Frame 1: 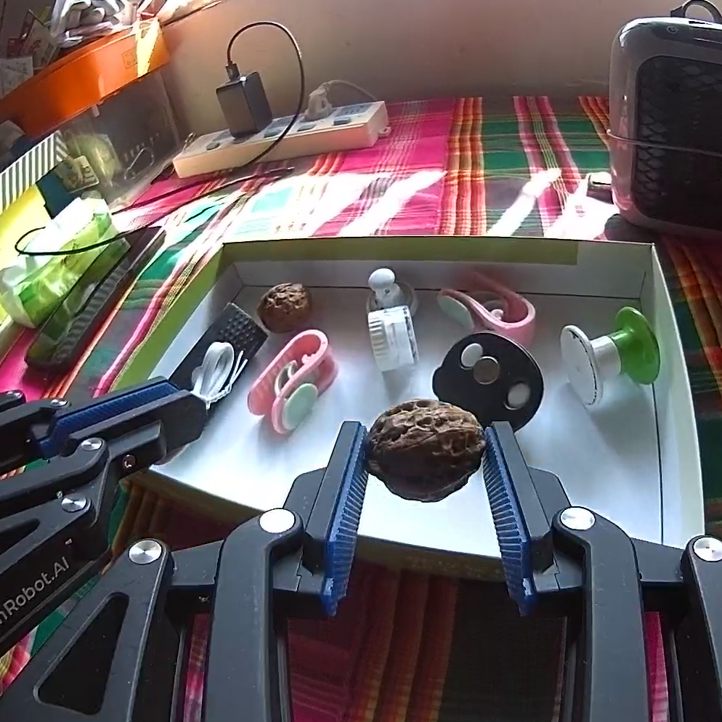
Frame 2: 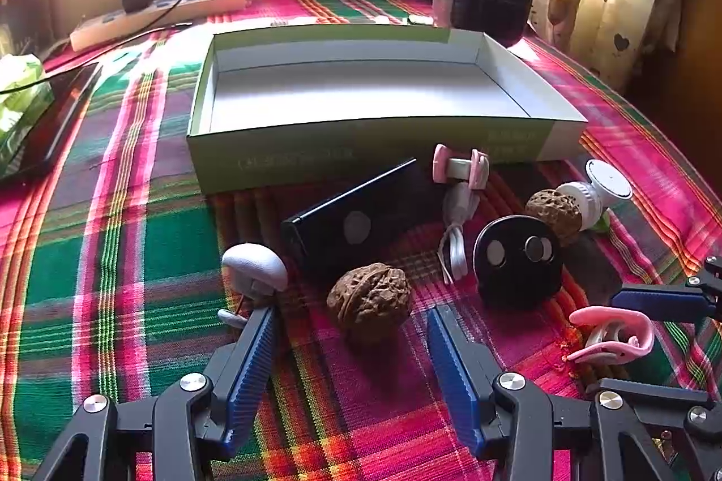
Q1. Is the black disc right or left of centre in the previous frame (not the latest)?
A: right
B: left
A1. A

